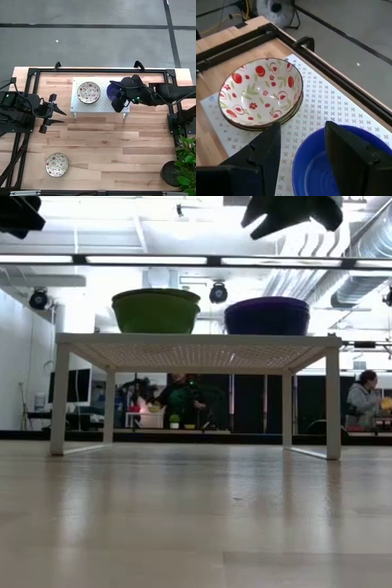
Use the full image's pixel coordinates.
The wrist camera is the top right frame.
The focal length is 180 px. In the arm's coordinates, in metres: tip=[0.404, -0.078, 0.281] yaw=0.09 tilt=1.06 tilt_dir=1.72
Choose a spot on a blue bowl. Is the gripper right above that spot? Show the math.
Blue bowl: at (315, 167)
Spot straight below the gripper: (308, 185)
Offset right in the picture ≈ 0.012 m
Offset up in the picture ≈ 0.023 m
Picture right, in the arm's axes = (cos(yaw), sin(yaw)) = (cos(0.09), sin(0.09)) = (0.996, 0.090)
Picture up, in the arm's axes = (-sin(yaw), cos(yaw)) = (-0.090, 0.996)
Move = offset right · picture right + offset up · picture up = 0.012 · (0.996, 0.090) + 0.023 · (-0.090, 0.996) = (0.010, 0.024) m
Goal = tip + move = (0.404, -0.078) + (0.010, 0.024) = (0.414, -0.054) m
Distance to move = √(0.010² + 0.024²) = 0.026 m
Lined up (within 0.02 m)? 0.026 ≥ 0.02, so no
